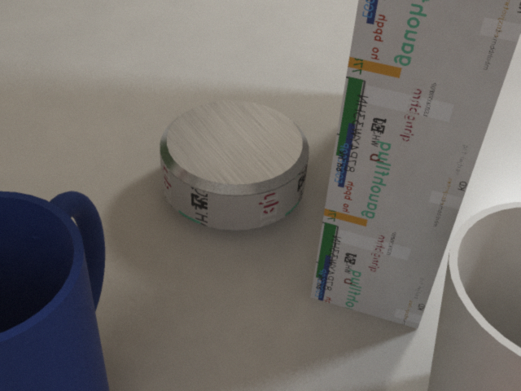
| the point at (x=291, y=32) camera range (millimeters) | 547 |
| the point at (x=444, y=139) camera range (millimeters) | 260 |
| the point at (x=260, y=237) camera range (millimeters) | 375 |
| the mug at (x=33, y=281) camera range (millimeters) | 259 |
| the point at (x=331, y=134) camera range (millimeters) | 449 |
| the point at (x=184, y=164) camera range (millimeters) | 364 |
| the point at (x=404, y=261) range from camera (millimeters) | 307 |
